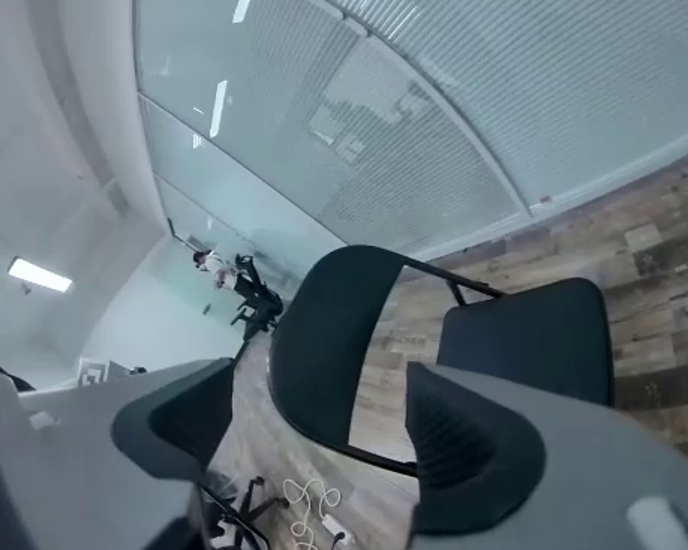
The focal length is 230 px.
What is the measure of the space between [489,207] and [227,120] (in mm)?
1583

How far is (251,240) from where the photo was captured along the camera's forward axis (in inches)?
95.61

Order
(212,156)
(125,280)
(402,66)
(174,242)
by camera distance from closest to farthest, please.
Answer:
(402,66) → (212,156) → (125,280) → (174,242)

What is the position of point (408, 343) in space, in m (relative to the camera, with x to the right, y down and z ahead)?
(0.373, 0.398, 1.277)

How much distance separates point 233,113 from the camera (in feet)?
3.398

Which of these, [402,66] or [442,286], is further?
[442,286]

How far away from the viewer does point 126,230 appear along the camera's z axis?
9.808 feet

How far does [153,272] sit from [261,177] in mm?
3383

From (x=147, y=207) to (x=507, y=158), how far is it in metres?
4.354

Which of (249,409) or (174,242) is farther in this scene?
(174,242)

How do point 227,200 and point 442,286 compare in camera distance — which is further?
point 227,200

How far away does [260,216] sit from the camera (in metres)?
1.908

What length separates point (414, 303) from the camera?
1.434 meters

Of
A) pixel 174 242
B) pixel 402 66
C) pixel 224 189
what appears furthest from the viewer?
pixel 174 242

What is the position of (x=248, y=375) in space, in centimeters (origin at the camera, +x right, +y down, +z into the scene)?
(-148.7, 162.0, 327.0)

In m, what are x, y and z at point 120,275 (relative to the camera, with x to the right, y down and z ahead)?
(-3.844, 0.080, 2.868)

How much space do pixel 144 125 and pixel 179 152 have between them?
1.461ft

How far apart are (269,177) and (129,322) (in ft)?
12.253

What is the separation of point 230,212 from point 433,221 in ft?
6.129

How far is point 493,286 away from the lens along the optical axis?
1.015 m

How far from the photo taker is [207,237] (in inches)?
113.34

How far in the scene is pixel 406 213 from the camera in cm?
129.4

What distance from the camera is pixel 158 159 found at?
168.5cm
